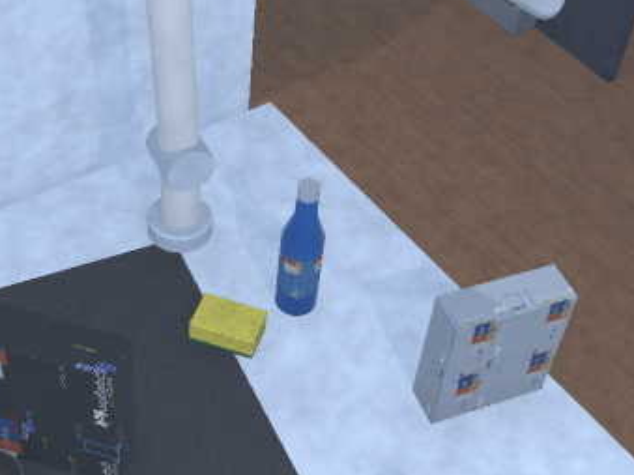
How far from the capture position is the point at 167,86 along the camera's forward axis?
1457mm

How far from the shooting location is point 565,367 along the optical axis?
2.76 meters

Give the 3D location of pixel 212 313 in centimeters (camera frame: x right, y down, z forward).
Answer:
(-14.3, 10.3, 155.1)

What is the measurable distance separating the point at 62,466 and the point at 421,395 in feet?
1.54

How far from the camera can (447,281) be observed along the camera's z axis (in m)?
1.68

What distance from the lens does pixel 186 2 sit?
1.37m

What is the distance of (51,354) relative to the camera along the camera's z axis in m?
1.26

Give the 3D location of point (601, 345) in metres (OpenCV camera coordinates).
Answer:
(0.718, 0.272, 2.819)

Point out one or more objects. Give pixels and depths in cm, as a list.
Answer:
- bottle (302, 253): 151.3 cm

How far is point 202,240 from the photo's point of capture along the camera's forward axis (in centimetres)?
167.0

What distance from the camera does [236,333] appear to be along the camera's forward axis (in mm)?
1530

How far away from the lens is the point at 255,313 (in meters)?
1.56
